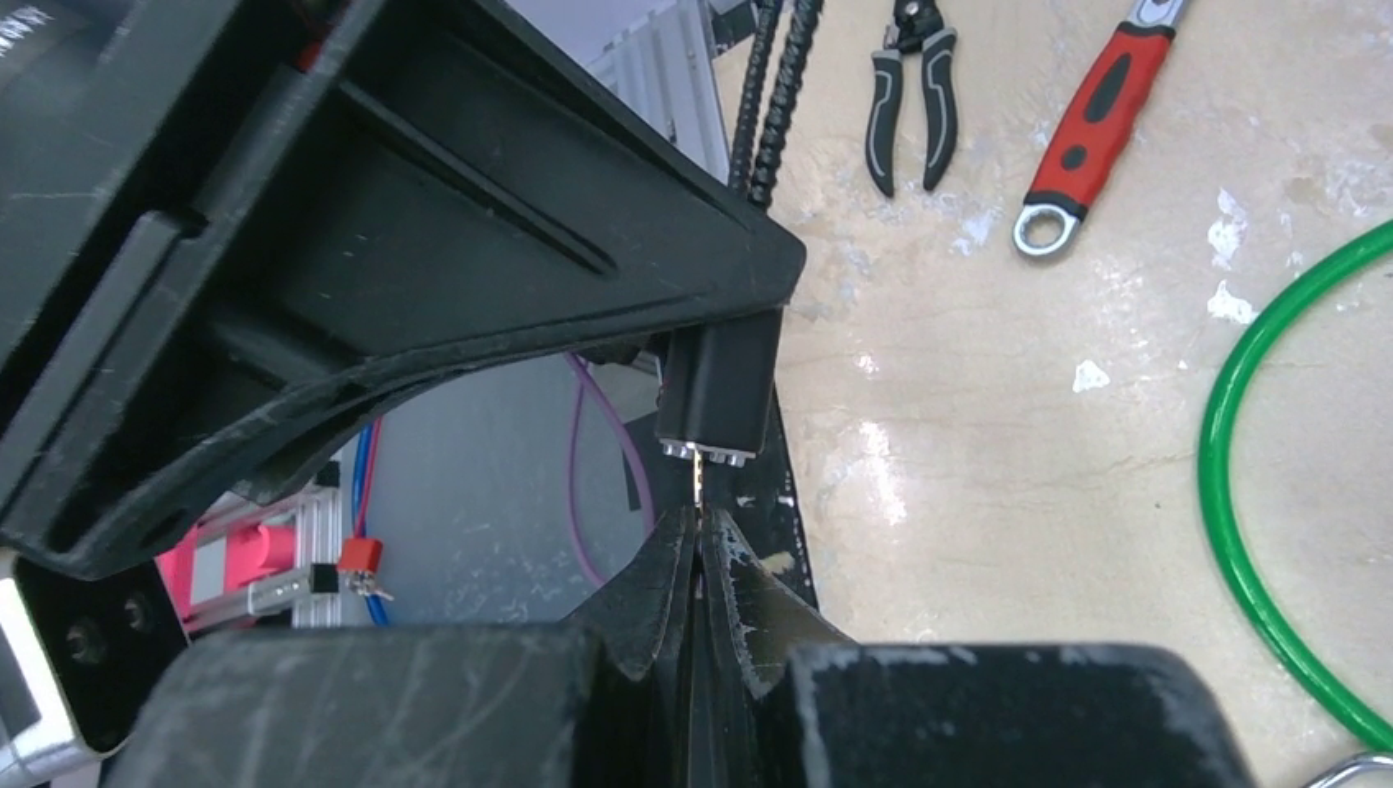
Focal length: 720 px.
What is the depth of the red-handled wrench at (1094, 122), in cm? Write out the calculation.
Real size ~ 3.6 cm
Edge pixels: (1067, 108), (1127, 139)
Size in the image = sqrt((1127 - 1067)**2 + (139 - 108)**2) = 68 px
Distance from the camera = focal length * real size / size in the image = 720 * 3.6 / 68 = 38.1 cm
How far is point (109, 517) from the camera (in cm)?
9.4
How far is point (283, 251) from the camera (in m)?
0.107
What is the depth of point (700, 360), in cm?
13.3
